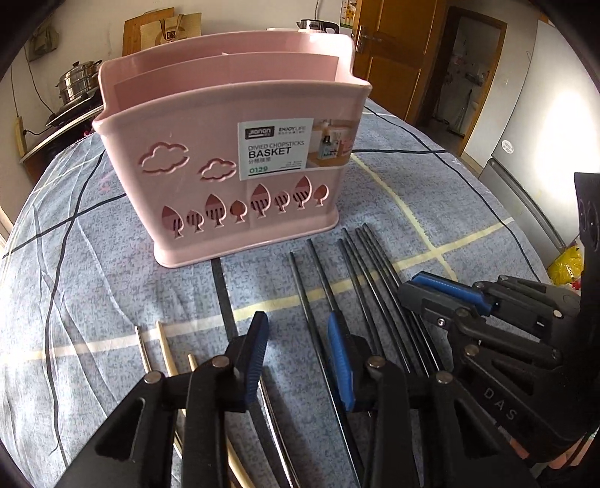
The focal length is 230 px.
[request] Please tell me the depth of the surface at <181, 110> as seen from the camera.
[reply] approx. 7.3 centimetres
[request] Please tell me the depth of the surface at <481, 156> as seen from the camera.
[reply] approx. 180.3 centimetres
[request] Please tell me the depth of the surface at <337, 282> as seen from the camera.
[reply] approx. 14.8 centimetres
[request] Please tell me the depth of the surface at <213, 368> as seen from the camera.
[reply] approx. 7.3 centimetres
[request] Please tell me the depth of the surface at <366, 303> as seen from the camera.
[reply] approx. 14.0 centimetres
[request] Please tell me the depth of the surface at <252, 239> as seen from the camera.
[reply] approx. 15.6 centimetres
[request] Determine the distance from the surface at <181, 110> to the surface at <213, 368>.
[reply] approx. 10.3 centimetres
[request] Report the depth value at the surface at <144, 268>.
[reply] approx. 13.9 centimetres
